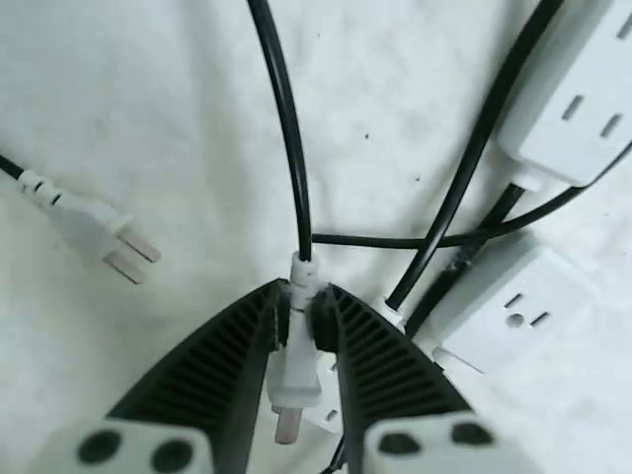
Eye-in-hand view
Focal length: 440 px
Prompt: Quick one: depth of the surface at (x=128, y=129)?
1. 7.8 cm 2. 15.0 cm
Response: 2

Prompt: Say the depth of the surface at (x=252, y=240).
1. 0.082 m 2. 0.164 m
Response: 2

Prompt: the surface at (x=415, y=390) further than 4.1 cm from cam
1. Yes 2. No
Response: 1

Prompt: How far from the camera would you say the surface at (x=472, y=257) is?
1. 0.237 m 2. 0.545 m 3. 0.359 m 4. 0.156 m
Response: 4

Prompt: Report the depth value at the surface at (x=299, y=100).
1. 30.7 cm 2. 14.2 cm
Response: 2

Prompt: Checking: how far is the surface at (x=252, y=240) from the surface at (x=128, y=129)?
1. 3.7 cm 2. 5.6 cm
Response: 2

